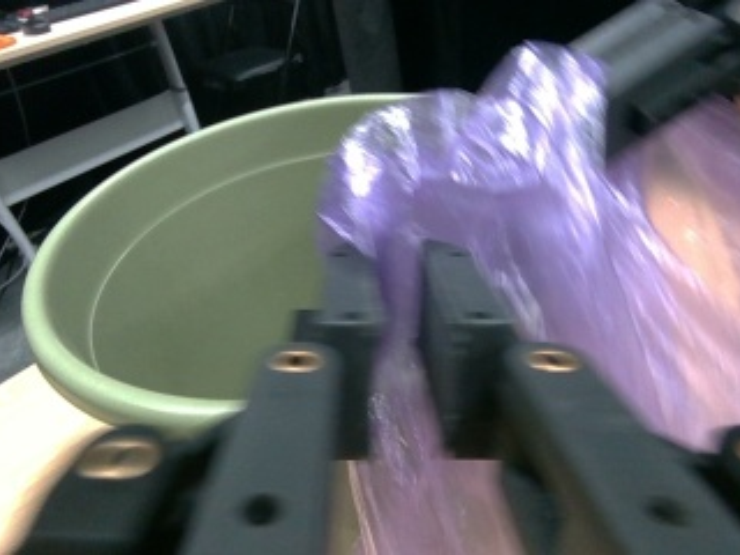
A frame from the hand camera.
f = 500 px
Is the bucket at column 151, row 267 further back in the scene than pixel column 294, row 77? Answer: No
